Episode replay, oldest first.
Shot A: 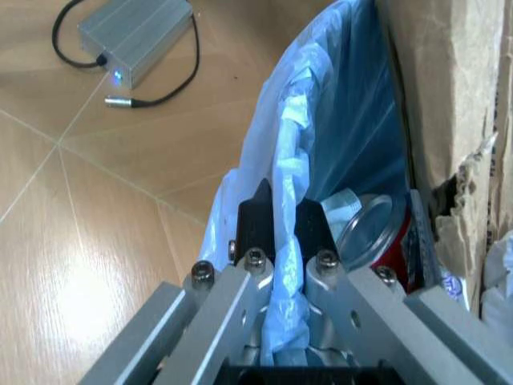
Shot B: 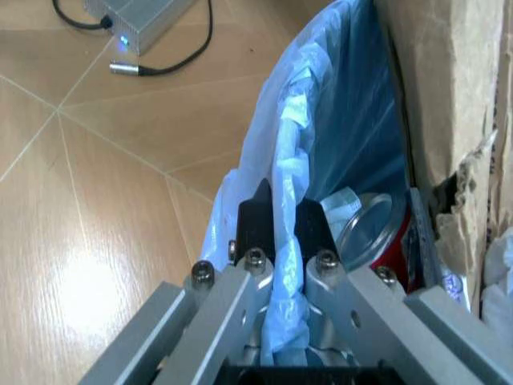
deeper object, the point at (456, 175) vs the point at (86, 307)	The point at (86, 307).
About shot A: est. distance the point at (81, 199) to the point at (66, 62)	9.8 inches.
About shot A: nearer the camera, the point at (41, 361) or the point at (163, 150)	The point at (41, 361).
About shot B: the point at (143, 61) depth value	21.0 inches.
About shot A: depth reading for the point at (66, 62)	21.8 inches.
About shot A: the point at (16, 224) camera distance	16.8 inches.
